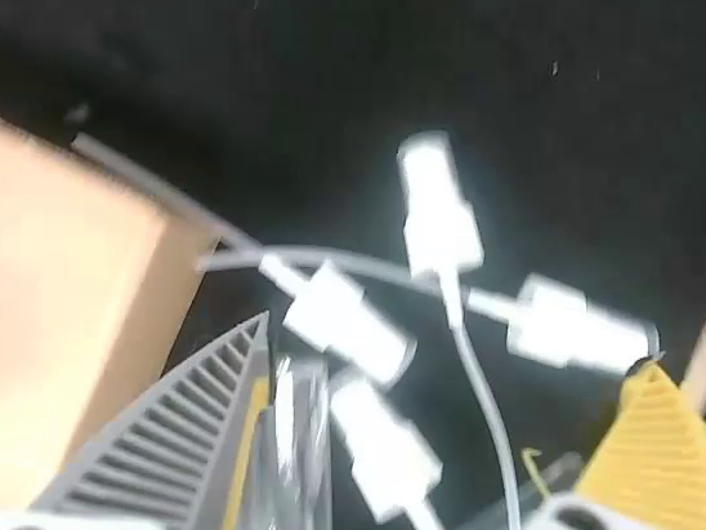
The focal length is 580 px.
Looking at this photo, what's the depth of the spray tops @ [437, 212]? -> 21.1 cm
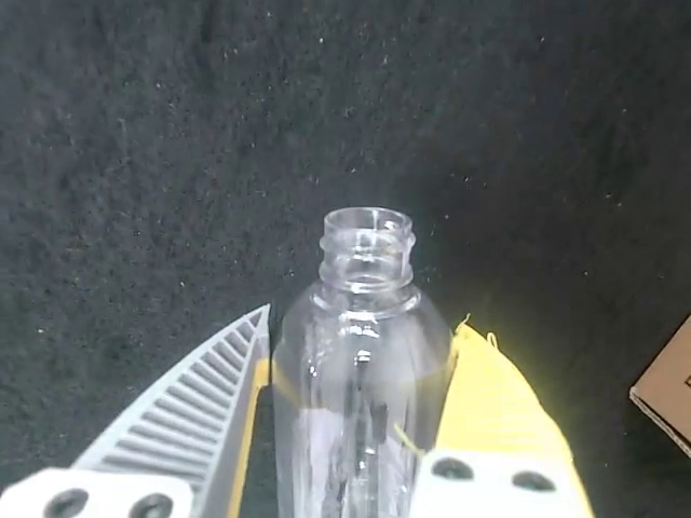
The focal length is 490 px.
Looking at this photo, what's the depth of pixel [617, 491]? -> 18.1 cm
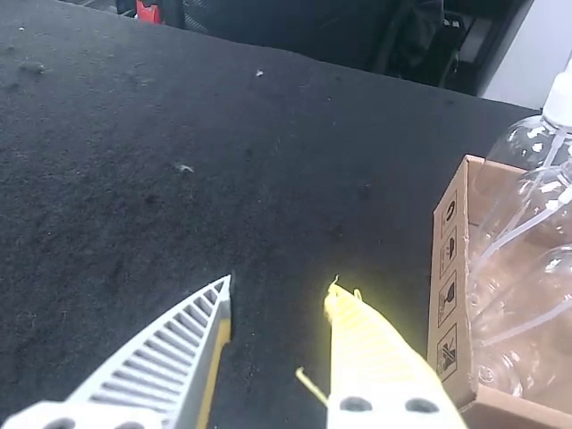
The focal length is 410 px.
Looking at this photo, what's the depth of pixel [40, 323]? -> 21.4 cm
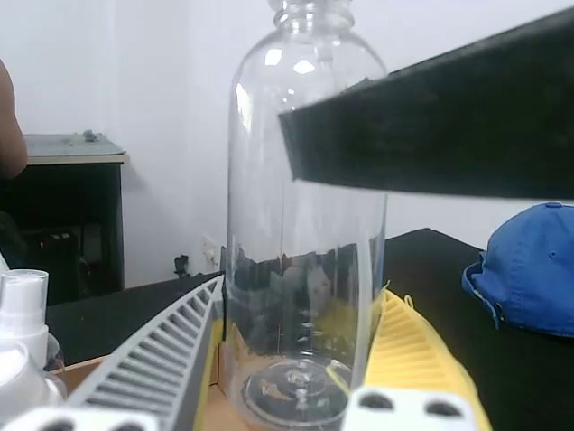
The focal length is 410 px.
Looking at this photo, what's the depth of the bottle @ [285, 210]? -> 10.1 cm
